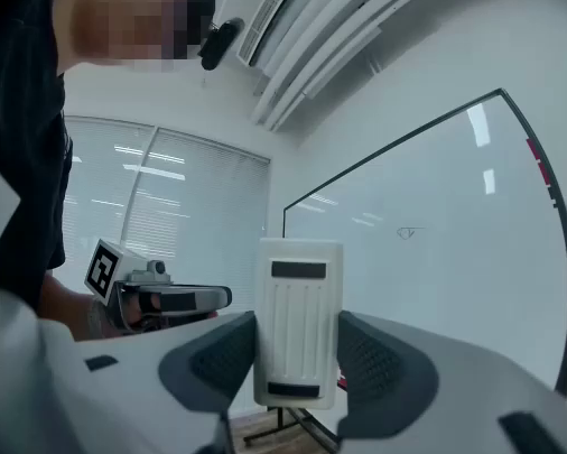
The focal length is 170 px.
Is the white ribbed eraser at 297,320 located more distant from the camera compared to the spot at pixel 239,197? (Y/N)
N
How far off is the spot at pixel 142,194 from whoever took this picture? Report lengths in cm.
It's roughly 110.0 centimetres from the lens.
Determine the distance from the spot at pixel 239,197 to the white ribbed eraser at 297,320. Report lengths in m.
It comes to 1.445 metres.
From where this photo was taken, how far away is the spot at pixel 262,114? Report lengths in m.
The camera is 1.693 metres from the spot at pixel 262,114.
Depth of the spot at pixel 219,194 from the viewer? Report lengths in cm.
I'd say 137.6 centimetres.
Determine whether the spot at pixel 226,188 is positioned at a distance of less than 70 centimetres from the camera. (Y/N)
N
